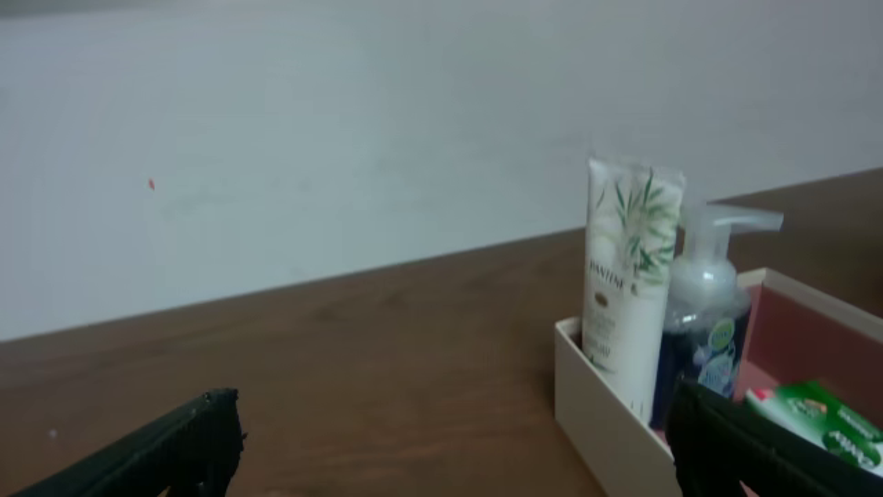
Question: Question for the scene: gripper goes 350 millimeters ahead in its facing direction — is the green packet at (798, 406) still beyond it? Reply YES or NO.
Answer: NO.

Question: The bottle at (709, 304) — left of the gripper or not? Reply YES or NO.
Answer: NO.

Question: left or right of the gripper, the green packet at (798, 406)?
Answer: That's right.

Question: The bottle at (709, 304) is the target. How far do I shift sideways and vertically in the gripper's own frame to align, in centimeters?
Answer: Shift 17.6 centimeters to the right and 9.0 centimeters down.

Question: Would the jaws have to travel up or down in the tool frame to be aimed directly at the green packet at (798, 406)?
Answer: The gripper should go down.

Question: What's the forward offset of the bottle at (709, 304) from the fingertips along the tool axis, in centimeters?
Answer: It's 17.9 centimeters.

